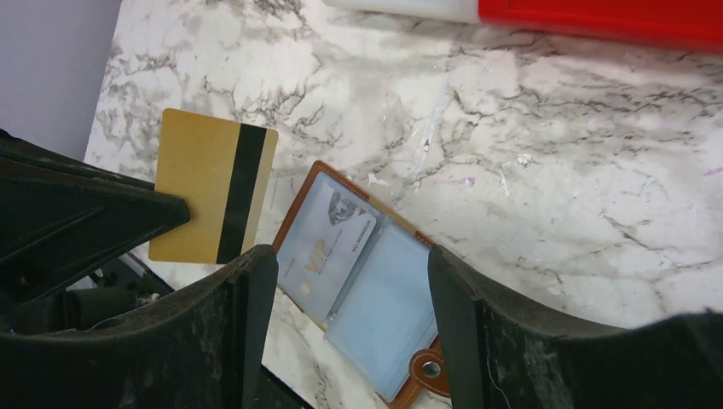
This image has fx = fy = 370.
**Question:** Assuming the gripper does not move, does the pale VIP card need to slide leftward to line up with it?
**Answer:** no

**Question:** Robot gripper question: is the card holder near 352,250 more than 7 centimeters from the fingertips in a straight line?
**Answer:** yes

